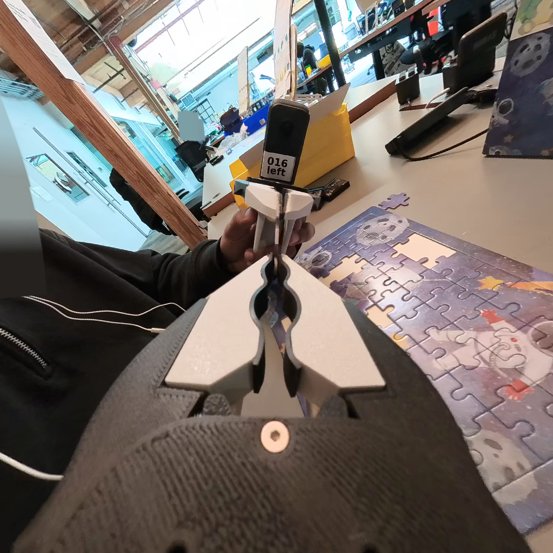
the surface at (174, 220) range from camera:
6ft
measured distance the surface at (415, 257) to the surface at (159, 11):
22ft
sensor-to-surface at (107, 44) distance:
15ft
the surface at (159, 11) distance from lens:
14ft
proximity winner the surface at (254, 87) vs the surface at (498, 292):
the surface at (498, 292)
greater camera distance (the surface at (415, 257), the surface at (407, 171)):
the surface at (407, 171)
the surface at (498, 292) / the surface at (174, 220) distance:
7ft
